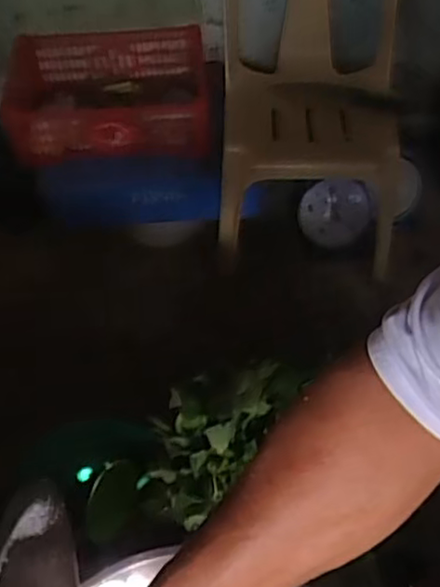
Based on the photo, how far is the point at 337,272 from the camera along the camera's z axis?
1709 millimetres

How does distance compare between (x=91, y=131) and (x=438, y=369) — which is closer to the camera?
(x=438, y=369)

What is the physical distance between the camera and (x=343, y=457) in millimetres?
404

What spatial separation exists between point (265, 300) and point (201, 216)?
31.7 cm

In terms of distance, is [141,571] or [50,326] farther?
[50,326]

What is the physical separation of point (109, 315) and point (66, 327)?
0.131m

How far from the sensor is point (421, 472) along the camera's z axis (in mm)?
409

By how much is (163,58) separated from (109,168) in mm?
328

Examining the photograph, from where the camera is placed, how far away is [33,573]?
1.862ft

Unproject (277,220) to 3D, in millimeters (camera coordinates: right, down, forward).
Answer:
(152, -190, 1731)

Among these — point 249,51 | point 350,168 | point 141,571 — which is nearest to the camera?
point 141,571

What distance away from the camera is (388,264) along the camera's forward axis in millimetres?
1641

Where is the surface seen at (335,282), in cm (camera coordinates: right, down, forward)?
(30.1, -2.9, 171.9)

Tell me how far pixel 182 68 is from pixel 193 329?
682mm

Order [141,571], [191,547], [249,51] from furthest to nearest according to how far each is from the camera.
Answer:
[249,51]
[141,571]
[191,547]

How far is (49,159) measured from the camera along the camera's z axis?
4.916 feet

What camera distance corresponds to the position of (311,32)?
149.5 centimetres

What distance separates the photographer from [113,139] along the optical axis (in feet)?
4.767

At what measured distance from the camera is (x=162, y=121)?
56.55 inches

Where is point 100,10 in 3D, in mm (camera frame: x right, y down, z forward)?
(-263, -627, 1481)

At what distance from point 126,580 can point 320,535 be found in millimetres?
548

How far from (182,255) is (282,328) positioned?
336 millimetres
